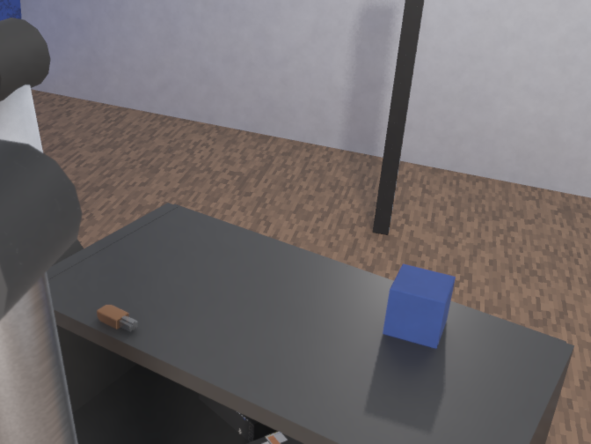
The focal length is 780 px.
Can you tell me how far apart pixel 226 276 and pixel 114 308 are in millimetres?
145

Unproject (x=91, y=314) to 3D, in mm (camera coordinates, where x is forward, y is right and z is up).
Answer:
(792, -210, -95)

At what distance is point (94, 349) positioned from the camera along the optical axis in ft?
3.135

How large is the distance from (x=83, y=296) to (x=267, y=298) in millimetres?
198

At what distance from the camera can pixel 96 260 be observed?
889mm

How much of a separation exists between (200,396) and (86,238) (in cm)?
200.7

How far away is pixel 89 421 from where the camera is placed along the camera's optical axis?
94.4 cm

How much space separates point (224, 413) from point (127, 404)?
0.126 metres

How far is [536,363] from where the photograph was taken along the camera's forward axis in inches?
30.85

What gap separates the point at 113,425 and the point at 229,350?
0.270m

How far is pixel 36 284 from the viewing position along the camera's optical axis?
1.162ft

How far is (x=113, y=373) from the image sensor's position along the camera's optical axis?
3.301 ft

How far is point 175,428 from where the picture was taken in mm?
947

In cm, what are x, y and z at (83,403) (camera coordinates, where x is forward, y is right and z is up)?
(96.7, -26.7, -22.7)

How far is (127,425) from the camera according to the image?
3.099 ft

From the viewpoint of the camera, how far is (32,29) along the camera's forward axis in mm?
984

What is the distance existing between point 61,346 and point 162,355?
8.34 inches

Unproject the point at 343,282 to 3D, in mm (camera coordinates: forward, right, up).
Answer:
(890, 54, -69)
